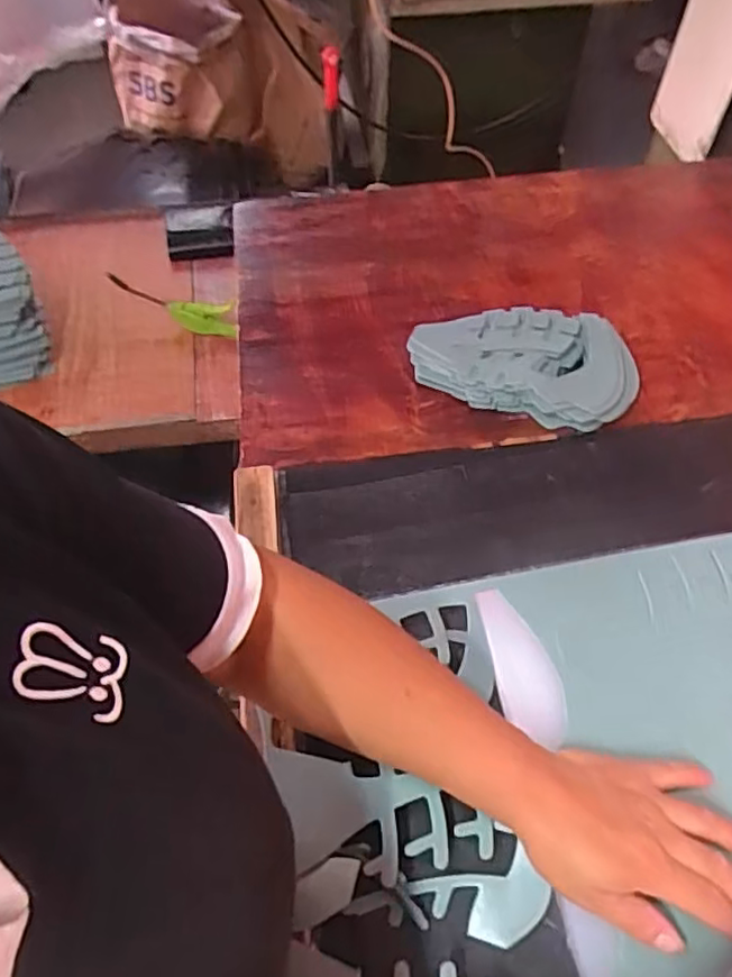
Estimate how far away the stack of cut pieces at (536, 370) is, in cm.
69.0
